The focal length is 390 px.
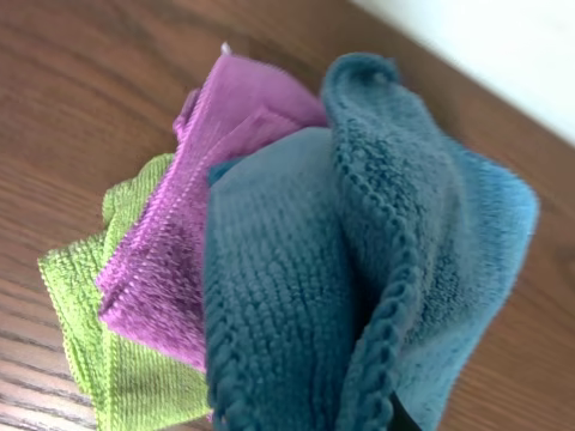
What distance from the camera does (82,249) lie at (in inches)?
6.97

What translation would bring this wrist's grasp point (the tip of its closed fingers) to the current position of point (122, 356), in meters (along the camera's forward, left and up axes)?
(0.078, 0.079, -0.026)

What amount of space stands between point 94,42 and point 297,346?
24.5 cm

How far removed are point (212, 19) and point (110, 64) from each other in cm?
7.2

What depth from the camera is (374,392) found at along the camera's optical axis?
0.208 ft

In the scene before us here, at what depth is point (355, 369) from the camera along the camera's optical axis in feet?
0.235

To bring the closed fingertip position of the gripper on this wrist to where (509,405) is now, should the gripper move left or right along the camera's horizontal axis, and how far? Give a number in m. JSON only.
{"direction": "right", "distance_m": 0.169}

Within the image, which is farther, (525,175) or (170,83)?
(525,175)

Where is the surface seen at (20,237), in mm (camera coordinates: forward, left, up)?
(232, 148, -12)

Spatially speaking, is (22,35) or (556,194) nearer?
(22,35)

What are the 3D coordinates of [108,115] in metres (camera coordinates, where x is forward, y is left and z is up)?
(0.247, 0.108, 0.061)

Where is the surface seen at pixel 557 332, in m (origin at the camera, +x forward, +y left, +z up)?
(0.311, -0.233, -0.101)

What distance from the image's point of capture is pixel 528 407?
29.8 centimetres

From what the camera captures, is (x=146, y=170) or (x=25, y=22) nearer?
(x=146, y=170)

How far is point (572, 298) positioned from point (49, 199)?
0.404 meters

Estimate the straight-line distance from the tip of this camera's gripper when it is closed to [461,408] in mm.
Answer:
254

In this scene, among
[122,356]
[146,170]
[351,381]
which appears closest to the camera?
[351,381]

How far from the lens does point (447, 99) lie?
0.305m

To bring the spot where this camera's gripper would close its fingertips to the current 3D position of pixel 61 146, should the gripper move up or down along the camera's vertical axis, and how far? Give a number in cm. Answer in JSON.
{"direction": "up", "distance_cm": 7.4}

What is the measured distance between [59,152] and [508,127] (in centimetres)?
33.5

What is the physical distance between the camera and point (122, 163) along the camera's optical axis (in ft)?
0.809

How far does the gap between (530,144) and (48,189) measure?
36.4 cm

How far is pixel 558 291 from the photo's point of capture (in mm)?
314

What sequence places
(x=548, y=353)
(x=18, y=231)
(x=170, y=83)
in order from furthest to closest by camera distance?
(x=548, y=353) → (x=170, y=83) → (x=18, y=231)

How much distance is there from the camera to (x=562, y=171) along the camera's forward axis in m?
0.328

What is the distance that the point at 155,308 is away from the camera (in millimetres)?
154

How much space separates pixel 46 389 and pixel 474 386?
11.30 inches
